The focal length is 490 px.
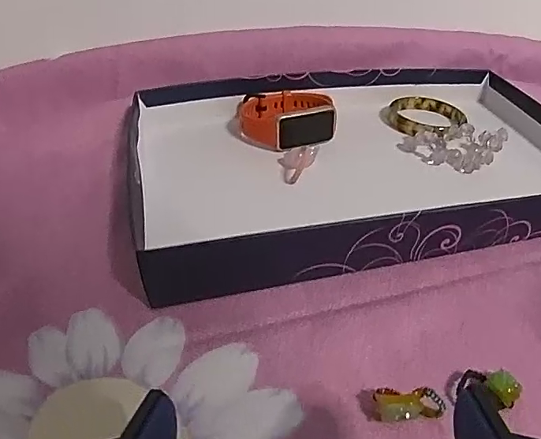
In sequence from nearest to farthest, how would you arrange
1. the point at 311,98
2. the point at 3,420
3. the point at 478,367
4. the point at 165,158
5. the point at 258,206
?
the point at 3,420 < the point at 478,367 < the point at 258,206 < the point at 165,158 < the point at 311,98

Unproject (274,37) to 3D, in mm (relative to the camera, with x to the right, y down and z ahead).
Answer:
(1, -165, 419)

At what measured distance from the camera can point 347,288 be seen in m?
0.21

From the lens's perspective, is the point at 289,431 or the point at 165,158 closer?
the point at 289,431

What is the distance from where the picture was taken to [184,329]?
197mm

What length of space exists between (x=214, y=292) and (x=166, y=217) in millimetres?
67

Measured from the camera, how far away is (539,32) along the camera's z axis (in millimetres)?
478

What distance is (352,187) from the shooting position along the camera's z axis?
28.2 centimetres

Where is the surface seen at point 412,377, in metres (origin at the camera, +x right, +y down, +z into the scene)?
(0.055, 0.060, 0.175)

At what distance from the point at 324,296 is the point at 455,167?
150mm

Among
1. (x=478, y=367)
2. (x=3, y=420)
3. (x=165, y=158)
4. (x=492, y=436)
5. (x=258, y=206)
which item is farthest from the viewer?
(x=165, y=158)

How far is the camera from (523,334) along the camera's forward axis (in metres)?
0.19

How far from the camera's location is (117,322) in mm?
199

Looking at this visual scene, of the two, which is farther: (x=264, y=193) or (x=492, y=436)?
(x=264, y=193)

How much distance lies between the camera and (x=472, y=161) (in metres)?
0.31

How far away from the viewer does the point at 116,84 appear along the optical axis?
0.40 meters

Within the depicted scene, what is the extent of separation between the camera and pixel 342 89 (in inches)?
14.48

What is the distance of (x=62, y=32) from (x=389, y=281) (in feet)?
1.16

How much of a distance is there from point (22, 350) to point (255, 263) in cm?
11.0

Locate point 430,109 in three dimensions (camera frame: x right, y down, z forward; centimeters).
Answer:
(12.9, -9.2, 37.6)

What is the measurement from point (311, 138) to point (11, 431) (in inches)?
9.59

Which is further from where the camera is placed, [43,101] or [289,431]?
[43,101]

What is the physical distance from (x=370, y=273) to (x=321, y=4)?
305 millimetres
